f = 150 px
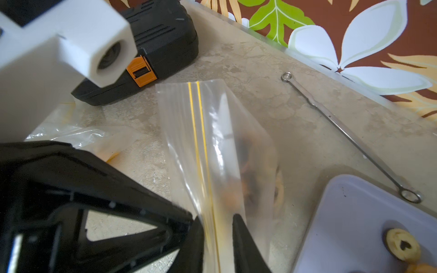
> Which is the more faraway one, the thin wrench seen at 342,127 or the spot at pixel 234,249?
The thin wrench seen at 342,127
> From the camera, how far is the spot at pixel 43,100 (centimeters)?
7.4 centimetres
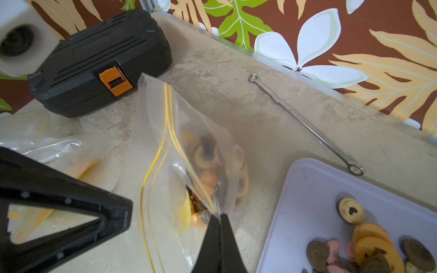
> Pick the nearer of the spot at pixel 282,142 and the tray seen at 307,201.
The tray seen at 307,201
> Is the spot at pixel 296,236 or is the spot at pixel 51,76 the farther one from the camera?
The spot at pixel 51,76
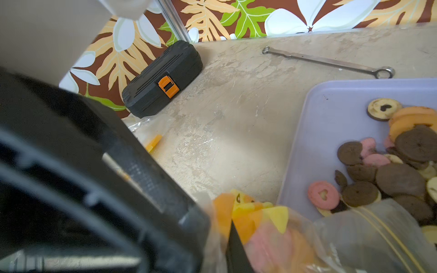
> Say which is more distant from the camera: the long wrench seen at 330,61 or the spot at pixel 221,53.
The spot at pixel 221,53
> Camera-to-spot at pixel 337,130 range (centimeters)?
21.3 centimetres
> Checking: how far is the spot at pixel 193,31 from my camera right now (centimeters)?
60.5 centimetres
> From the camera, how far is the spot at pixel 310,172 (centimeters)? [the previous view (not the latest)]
23.6 centimetres
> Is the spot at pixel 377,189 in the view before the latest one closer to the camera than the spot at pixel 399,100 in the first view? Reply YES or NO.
YES
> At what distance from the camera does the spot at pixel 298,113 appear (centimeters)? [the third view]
25.4 centimetres
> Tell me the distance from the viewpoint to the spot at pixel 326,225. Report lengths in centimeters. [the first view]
19.2 centimetres
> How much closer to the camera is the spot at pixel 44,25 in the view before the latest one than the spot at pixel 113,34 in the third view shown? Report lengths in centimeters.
40.2 centimetres
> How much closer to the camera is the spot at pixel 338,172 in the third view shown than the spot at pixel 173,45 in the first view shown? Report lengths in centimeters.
8.4 centimetres
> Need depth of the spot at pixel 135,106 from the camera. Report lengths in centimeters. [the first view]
29.4 centimetres
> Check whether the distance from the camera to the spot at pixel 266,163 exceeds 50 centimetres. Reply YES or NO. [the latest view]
NO
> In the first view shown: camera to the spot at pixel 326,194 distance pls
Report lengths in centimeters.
20.3 centimetres
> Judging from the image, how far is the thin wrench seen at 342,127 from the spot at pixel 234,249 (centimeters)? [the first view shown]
25.2 centimetres
